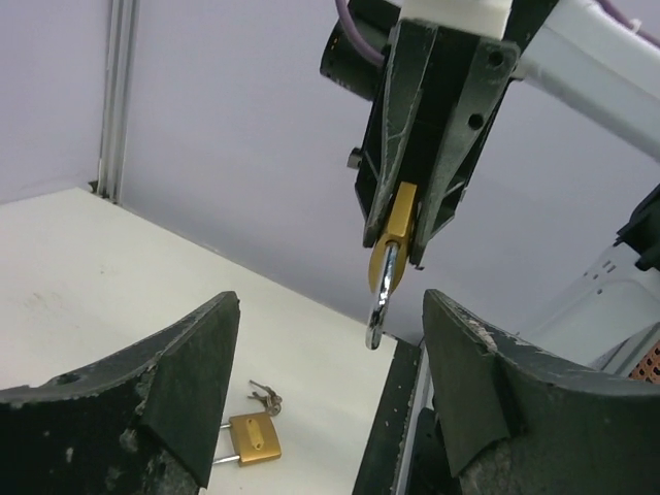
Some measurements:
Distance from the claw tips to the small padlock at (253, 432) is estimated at 35cm.
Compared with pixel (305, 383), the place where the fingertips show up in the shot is higher.
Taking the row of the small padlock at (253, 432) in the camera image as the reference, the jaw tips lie above it.
